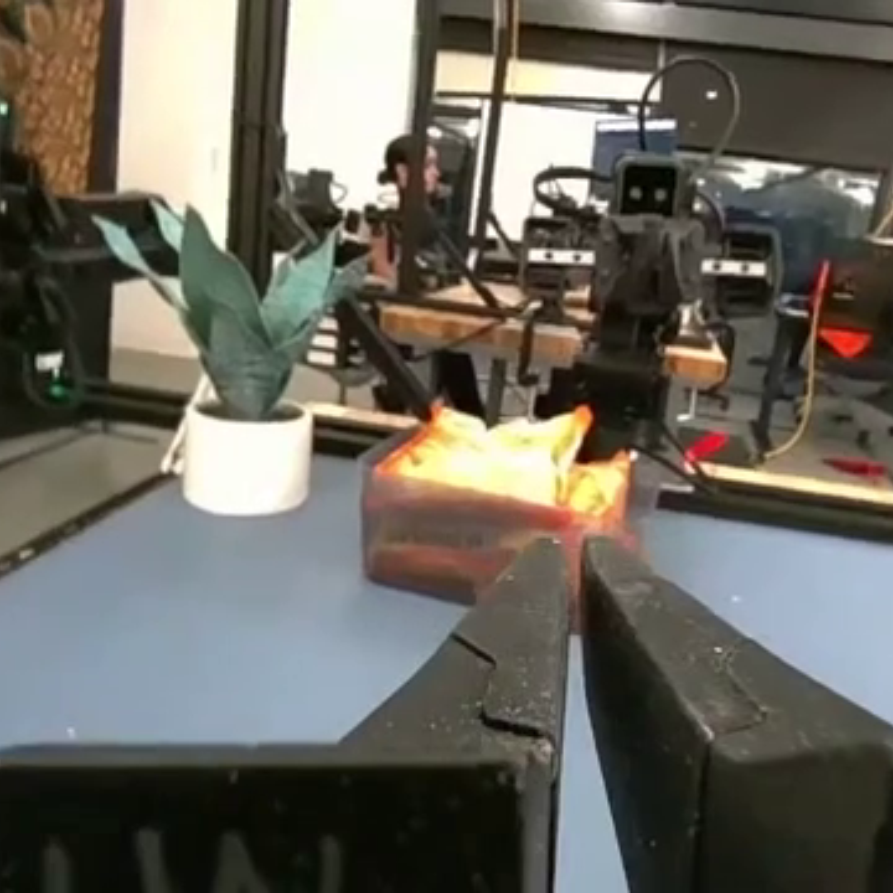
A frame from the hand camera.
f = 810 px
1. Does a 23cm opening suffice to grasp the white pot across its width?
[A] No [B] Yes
B
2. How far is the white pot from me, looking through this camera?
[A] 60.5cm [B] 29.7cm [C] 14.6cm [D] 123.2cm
A
